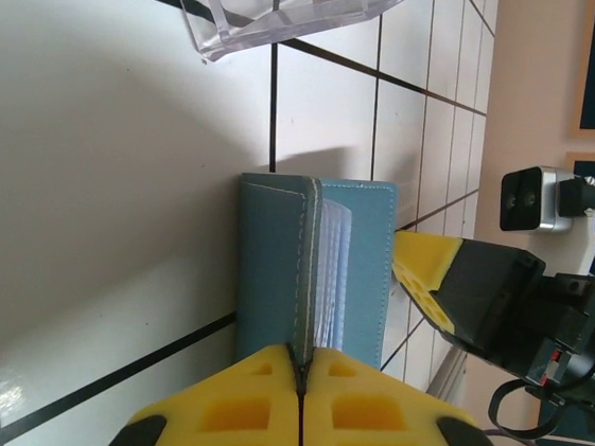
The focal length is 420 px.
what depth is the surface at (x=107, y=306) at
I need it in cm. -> Roughly 10.6 cm from the viewpoint.
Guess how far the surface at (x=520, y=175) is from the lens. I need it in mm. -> Its depth is about 273 mm.
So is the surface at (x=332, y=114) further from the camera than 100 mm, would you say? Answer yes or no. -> Yes.
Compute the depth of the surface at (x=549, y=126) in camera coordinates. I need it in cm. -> Roughly 56.7 cm from the viewpoint.
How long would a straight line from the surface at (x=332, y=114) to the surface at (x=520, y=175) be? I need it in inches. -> I'd say 6.0 in.
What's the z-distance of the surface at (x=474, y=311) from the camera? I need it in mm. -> Somewhere near 231 mm.
